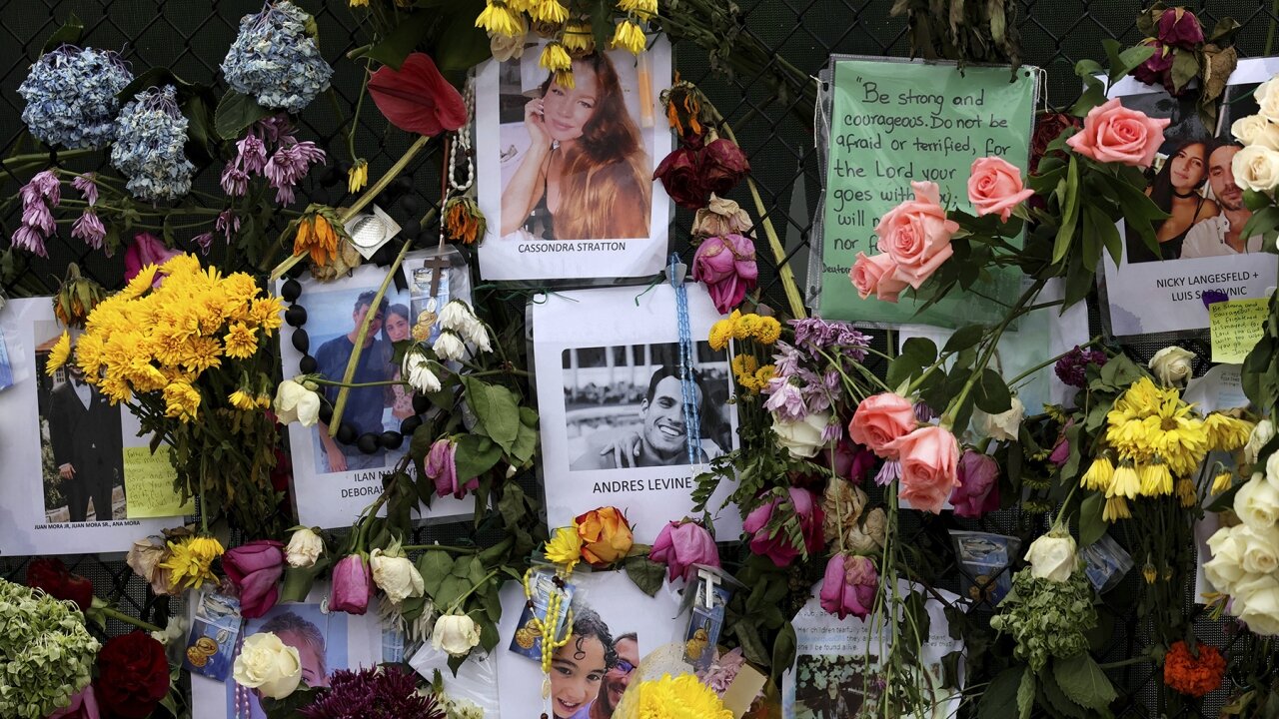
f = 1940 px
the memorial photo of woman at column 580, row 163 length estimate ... 21 centimetres
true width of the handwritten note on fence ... 25 centimetres
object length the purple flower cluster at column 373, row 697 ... 14 centimetres
